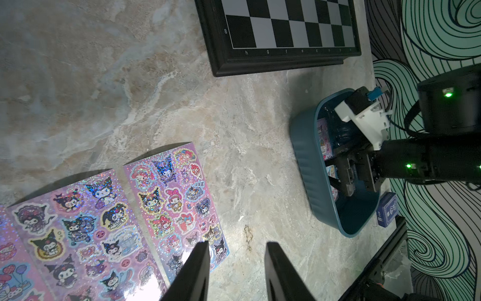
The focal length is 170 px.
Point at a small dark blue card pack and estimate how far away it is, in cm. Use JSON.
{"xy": [388, 210], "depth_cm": 48.3}
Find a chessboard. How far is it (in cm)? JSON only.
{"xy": [281, 31], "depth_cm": 26.7}
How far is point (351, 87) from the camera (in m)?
0.436
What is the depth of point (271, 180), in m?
0.305
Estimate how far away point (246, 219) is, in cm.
27.7
